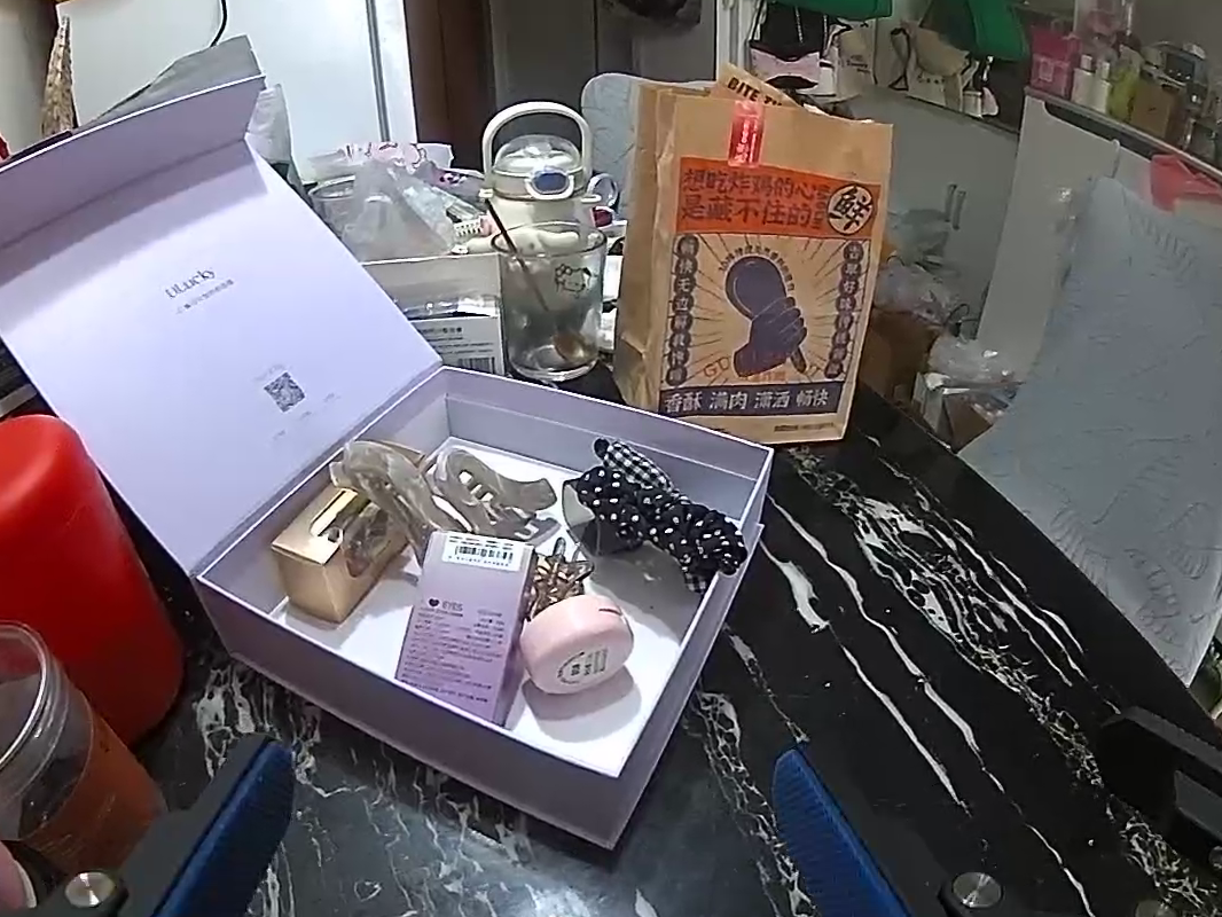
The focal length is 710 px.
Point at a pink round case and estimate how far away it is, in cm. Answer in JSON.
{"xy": [577, 655], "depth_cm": 30.1}
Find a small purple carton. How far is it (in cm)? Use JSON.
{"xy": [462, 626], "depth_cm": 31.4}
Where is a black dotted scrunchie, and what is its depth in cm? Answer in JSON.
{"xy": [657, 517], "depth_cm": 32.9}
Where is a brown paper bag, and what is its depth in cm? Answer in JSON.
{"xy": [754, 271], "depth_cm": 38.7}
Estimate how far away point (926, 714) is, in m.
0.307
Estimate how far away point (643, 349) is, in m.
0.454
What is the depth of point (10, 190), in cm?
25.7
